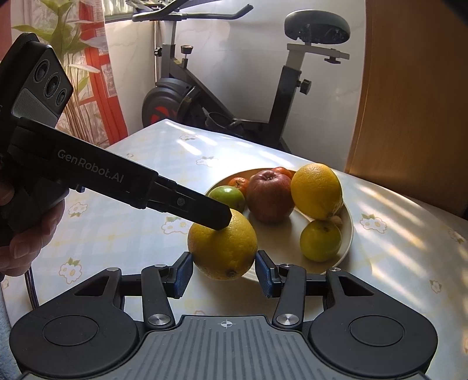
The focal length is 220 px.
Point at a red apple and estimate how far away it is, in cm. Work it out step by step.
Position in the image: (270, 202)
Edge pixels: (265, 170), (273, 223)
Apparent size = √((273 - 265)² + (223 - 170)²) = 54 px
Physical size ≈ 6.6 cm
Distance from the camera = focal length × physical size / apparent size = 220 × 6.6 / 54 = 26.9 cm
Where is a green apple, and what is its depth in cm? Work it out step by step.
Position in the image: (230, 195)
Edge pixels: (214, 188), (245, 204)
Apparent size = √((245 - 214)² + (204 - 188)²) = 35 px
Physical size ≈ 4.3 cm
Distance from the camera = focal length × physical size / apparent size = 220 × 4.3 / 35 = 27.0 cm
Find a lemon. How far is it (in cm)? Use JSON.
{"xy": [321, 239], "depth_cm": 20.8}
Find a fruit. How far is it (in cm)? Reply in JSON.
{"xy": [316, 188], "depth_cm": 20.8}
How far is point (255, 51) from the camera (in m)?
0.872
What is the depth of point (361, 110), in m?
0.312
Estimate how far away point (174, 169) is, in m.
0.400
